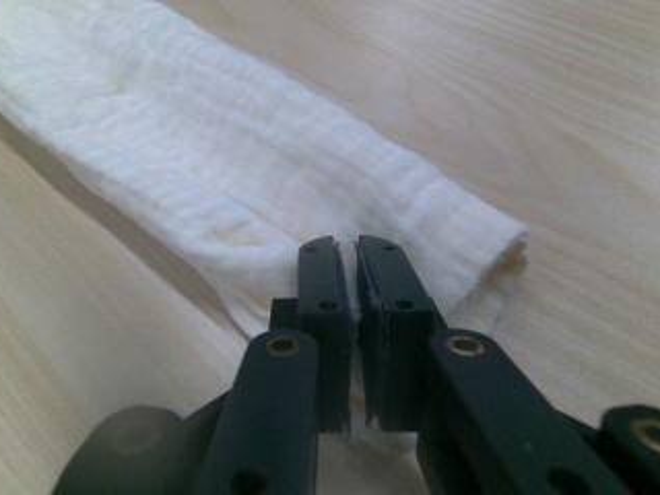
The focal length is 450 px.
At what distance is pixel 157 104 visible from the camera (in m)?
0.158

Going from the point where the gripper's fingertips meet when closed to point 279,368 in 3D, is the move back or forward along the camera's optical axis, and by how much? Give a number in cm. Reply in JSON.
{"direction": "back", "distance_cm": 4.9}

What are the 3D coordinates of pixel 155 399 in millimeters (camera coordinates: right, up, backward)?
(-43, -38, -109)

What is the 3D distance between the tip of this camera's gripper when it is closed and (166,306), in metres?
0.050

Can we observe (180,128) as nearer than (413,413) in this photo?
No

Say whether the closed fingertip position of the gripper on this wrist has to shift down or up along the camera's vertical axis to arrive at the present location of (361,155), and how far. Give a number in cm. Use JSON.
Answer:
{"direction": "up", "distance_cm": 3.1}

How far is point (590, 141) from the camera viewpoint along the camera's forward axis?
14.2 cm

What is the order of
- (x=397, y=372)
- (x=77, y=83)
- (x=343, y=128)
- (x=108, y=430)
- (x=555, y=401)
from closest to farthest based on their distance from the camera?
(x=108, y=430)
(x=397, y=372)
(x=555, y=401)
(x=343, y=128)
(x=77, y=83)

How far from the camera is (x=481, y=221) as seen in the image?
0.341 feet

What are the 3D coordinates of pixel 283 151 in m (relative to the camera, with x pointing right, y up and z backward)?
(-0.014, 0.028, -0.131)

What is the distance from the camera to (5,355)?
11.7 cm

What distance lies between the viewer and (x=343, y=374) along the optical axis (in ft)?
0.246

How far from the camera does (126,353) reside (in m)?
0.115

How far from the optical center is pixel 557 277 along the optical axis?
0.391 feet

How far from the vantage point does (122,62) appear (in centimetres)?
16.7

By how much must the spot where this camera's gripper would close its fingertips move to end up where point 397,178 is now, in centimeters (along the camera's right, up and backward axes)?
(1.4, 2.4, -0.4)

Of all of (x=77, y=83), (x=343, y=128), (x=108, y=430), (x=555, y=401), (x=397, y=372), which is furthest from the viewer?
(x=77, y=83)

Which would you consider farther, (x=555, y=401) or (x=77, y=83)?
(x=77, y=83)

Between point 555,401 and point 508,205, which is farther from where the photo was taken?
point 508,205

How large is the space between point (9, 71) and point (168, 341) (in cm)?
13.9

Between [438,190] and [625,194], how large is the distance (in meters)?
0.060

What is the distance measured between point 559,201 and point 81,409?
14.0 cm

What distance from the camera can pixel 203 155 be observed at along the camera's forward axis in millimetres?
140

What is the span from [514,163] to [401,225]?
5.3 centimetres

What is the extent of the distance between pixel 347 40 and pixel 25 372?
0.157 meters

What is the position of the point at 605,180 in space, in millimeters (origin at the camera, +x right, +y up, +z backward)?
(80, 20, -134)
